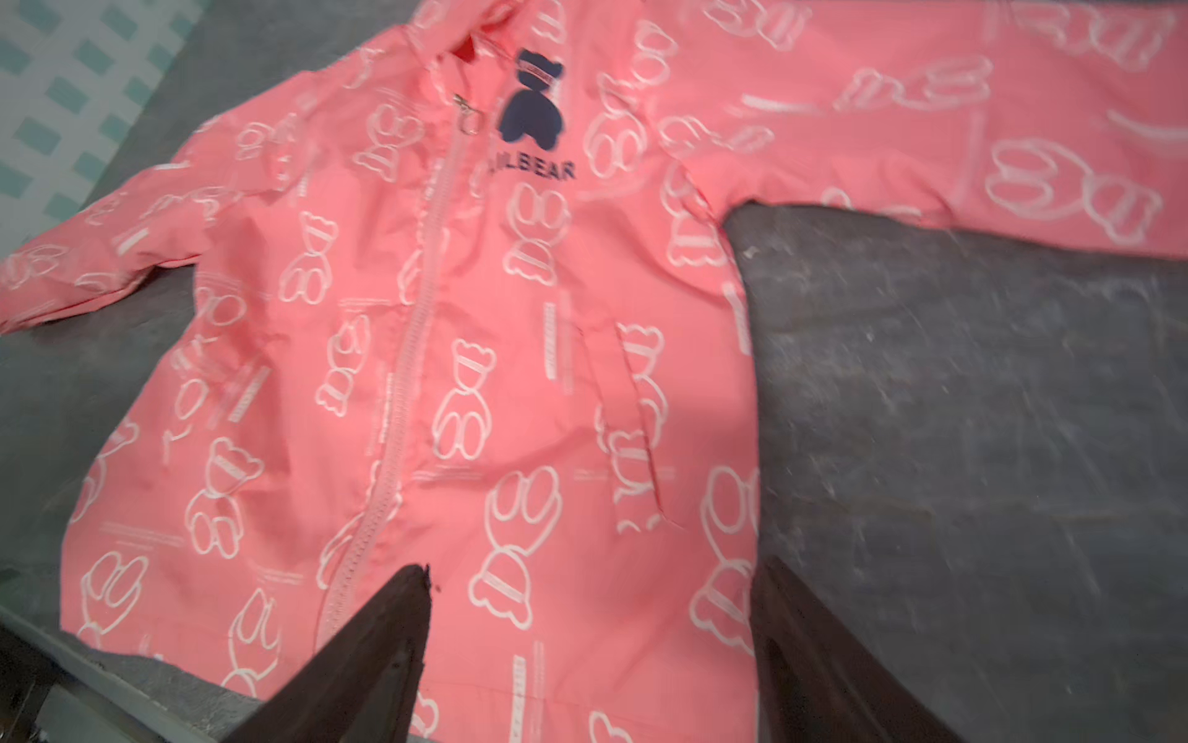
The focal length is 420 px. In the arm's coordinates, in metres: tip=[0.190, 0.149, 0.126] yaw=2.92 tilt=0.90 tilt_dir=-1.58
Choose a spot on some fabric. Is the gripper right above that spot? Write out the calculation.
Fabric: at (451, 382)
Spot straight below the gripper: (647, 580)
Offset right in the image ≈ -0.117 m
Offset up in the image ≈ 0.102 m
Image right, in the arm's axes = (cos(yaw), sin(yaw)) = (cos(2.92), sin(2.92)) = (-0.976, 0.220)
Image up, in the arm's axes = (-sin(yaw), cos(yaw)) = (-0.220, -0.976)
Move = offset right × image right + offset up × image up = -0.117 × (-0.976, 0.220) + 0.102 × (-0.220, -0.976) = (0.092, -0.125) m
New position = tip + move = (0.190, 0.149) + (0.092, -0.125) = (0.282, 0.024) m
Distance to move = √(0.092² + (-0.125)²) = 0.155 m
Lined up (within 0.02 m)? 0.155 ≥ 0.02, so no
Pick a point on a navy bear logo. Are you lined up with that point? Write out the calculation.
Navy bear logo: at (529, 114)
Spot straight below the gripper: (647, 580)
Offset right in the image ≈ -0.063 m
Offset up in the image ≈ 0.272 m
Image right, in the arm's axes = (cos(yaw), sin(yaw)) = (cos(2.92), sin(2.92)) = (-0.976, 0.220)
Image up, in the arm's axes = (-sin(yaw), cos(yaw)) = (-0.220, -0.976)
Move = offset right × image right + offset up × image up = -0.063 × (-0.976, 0.220) + 0.272 × (-0.220, -0.976) = (0.002, -0.279) m
New position = tip + move = (0.190, 0.149) + (0.002, -0.279) = (0.192, -0.130) m
Distance to move = √(0.002² + (-0.279)²) = 0.279 m
Lined up (within 0.02 m)? 0.279 ≥ 0.02, so no
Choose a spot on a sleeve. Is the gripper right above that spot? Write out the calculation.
Sleeve: at (992, 117)
Spot straight below the gripper: (647, 580)
Offset right in the image ≈ 0.200 m
Offset up in the image ≈ 0.214 m
Image right, in the arm's axes = (cos(yaw), sin(yaw)) = (cos(2.92), sin(2.92)) = (-0.976, 0.220)
Image up, in the arm's axes = (-sin(yaw), cos(yaw)) = (-0.220, -0.976)
Move = offset right × image right + offset up × image up = 0.200 × (-0.976, 0.220) + 0.214 × (-0.220, -0.976) = (-0.242, -0.165) m
New position = tip + move = (0.190, 0.149) + (-0.242, -0.165) = (-0.052, -0.016) m
Distance to move = √((-0.242)² + (-0.165)²) = 0.293 m
Lined up (within 0.02 m)? 0.293 ≥ 0.02, so no
